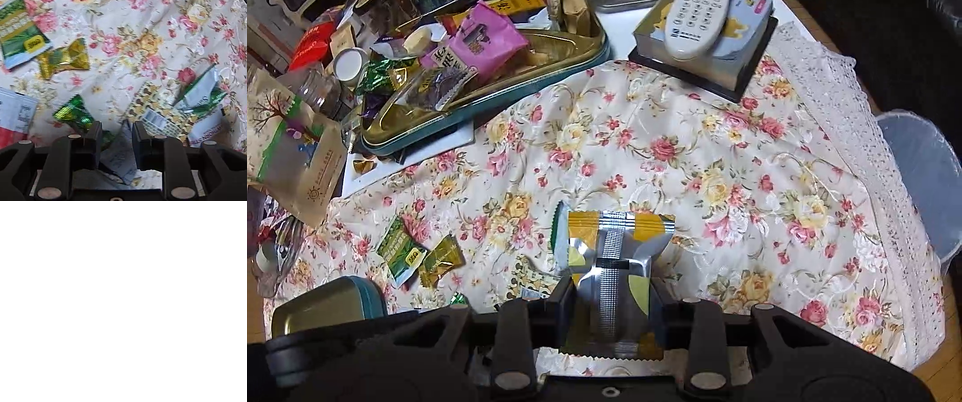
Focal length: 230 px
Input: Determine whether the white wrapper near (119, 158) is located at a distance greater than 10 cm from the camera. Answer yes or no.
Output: yes
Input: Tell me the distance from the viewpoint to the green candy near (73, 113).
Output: roughly 21.3 cm
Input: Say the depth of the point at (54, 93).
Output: roughly 22.1 cm
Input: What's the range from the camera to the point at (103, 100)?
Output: roughly 23.2 cm
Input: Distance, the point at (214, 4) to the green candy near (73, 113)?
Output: roughly 23.3 cm
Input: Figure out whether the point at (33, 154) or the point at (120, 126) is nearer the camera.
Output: the point at (33, 154)
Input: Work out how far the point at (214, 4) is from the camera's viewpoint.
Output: roughly 27.3 cm
